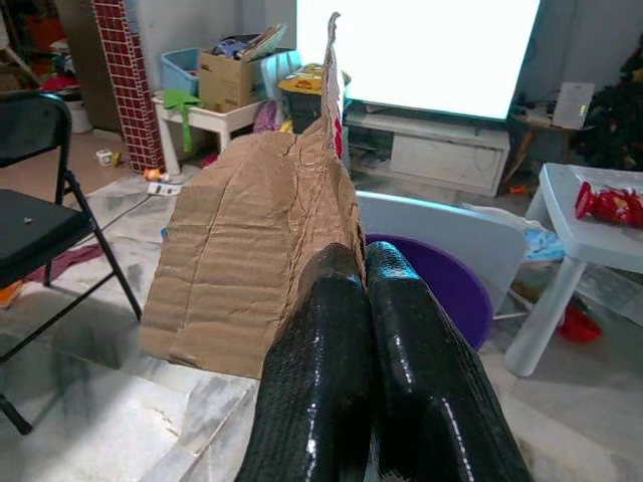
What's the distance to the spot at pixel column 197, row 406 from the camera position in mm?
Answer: 1080 millimeters
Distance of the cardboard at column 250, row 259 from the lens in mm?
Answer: 136 millimeters
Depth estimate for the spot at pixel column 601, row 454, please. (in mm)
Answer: 1004 millimeters
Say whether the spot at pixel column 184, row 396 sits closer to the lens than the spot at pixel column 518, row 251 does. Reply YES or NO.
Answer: NO
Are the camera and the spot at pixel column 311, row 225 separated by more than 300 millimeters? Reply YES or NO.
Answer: NO
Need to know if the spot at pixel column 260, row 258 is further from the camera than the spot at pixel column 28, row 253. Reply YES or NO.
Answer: NO
